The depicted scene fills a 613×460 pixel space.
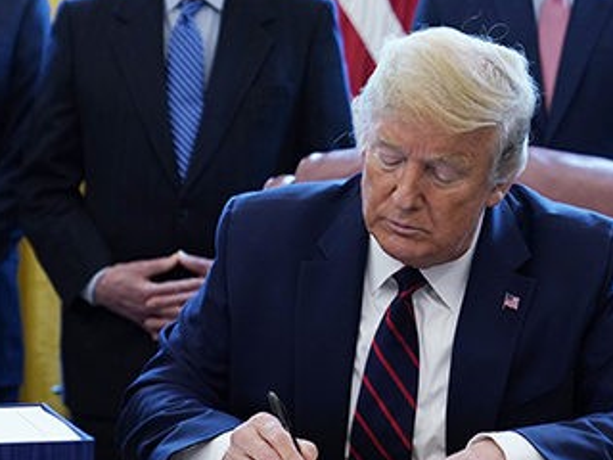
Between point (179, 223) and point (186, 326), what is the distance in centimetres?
119

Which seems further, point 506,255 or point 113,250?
point 113,250

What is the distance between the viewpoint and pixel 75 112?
4.41 metres

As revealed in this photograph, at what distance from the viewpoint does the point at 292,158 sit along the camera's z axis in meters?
4.40

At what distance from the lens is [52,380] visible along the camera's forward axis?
5.74 m

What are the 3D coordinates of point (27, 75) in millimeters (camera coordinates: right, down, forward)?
(-724, -402, 4664)

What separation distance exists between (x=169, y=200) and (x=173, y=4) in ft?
1.67

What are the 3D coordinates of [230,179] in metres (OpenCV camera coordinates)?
(-0.18, -0.12, 4.26)

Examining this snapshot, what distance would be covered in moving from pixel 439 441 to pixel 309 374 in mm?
245

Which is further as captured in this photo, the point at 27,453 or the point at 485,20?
the point at 485,20

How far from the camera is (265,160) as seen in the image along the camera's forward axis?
430 cm

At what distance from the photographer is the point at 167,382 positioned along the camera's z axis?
3.02m

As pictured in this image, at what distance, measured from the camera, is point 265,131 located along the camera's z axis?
14.1 feet

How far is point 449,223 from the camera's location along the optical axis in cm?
290

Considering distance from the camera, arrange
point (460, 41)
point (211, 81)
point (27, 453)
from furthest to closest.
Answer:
1. point (211, 81)
2. point (460, 41)
3. point (27, 453)

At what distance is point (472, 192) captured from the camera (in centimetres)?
290

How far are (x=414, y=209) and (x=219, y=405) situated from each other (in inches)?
19.7

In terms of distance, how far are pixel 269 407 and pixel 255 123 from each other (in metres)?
1.37

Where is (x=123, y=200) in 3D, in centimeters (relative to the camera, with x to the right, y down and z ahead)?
(-44, -7, 432)

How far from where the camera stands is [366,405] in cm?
294

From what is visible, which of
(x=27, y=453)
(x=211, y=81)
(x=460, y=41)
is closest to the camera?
(x=27, y=453)

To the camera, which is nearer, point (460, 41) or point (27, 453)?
point (27, 453)

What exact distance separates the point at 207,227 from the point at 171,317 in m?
0.28
